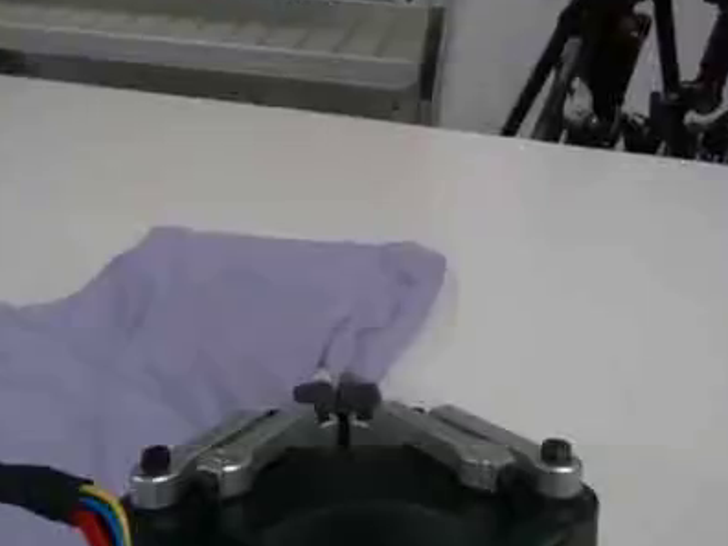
[request] Could you estimate how far the spot at 484,280 is from the camera?
[reply] about 305 mm
[request] Is the spot at 602,300 further away from the camera than the spot at 296,0?
[reply] no
[request] How far back from the lens is the spot at 206,11?
[reply] about 1009 mm
[request] What's the distance from my viewpoint to the spot at 568,361?
[reply] about 262 mm
[request] How do the spot at 168,151 and the spot at 403,43 compare, which is closer to the camera?
[reply] the spot at 168,151
[request] How long would a straight line from the spot at 484,280 to the spot at 206,11 be?
[reply] about 895 mm
